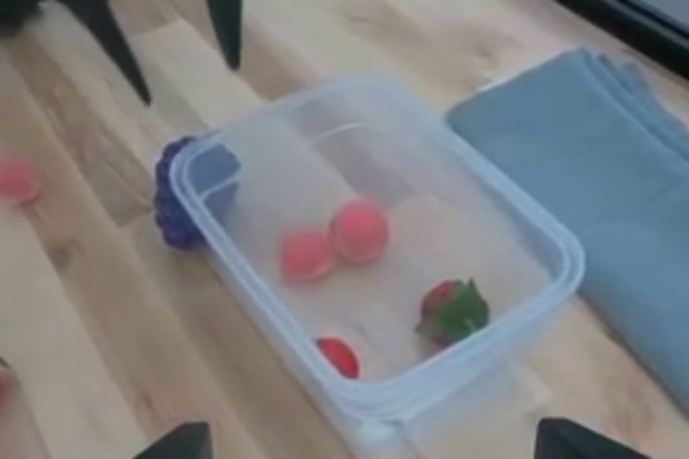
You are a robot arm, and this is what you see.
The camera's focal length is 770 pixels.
The pink fruit at (360, 227) is the target; the vertical direction the red strawberry at (455, 309) needs to travel in the image is up.
Centring the red strawberry at (455, 309) horizontally in the photo means moving it to the left.
